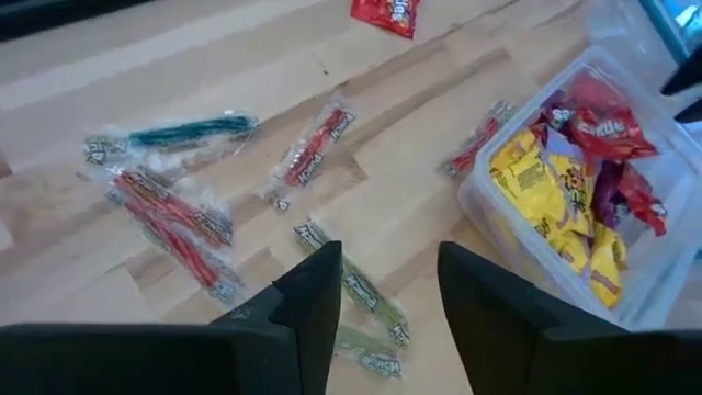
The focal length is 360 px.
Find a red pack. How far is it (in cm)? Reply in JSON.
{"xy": [400, 18], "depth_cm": 37.5}
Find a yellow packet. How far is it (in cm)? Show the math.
Pixel: (528, 182)
Opposite edges: (514, 162), (559, 233)
Span in the image = √((559 - 514)² + (233 - 162)²) = 84 px
True span ≈ 6.7 cm
Depth = focal length × true span / span in the image = 360 × 6.7 / 84 = 28.7 cm
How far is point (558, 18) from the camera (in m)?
0.461
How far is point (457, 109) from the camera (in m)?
0.357
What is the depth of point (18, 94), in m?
0.243
